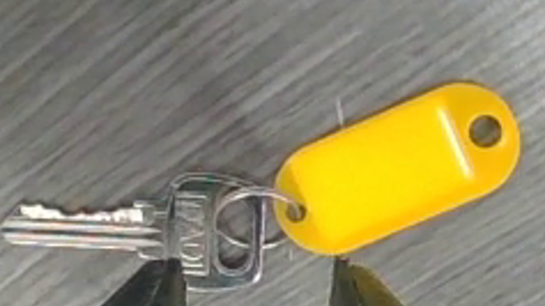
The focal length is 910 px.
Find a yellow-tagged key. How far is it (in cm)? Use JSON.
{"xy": [442, 148], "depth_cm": 17.3}
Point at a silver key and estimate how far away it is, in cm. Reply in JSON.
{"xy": [175, 224], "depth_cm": 18.2}
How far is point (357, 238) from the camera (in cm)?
17.7
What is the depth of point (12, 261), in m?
0.185
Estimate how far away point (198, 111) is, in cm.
17.5
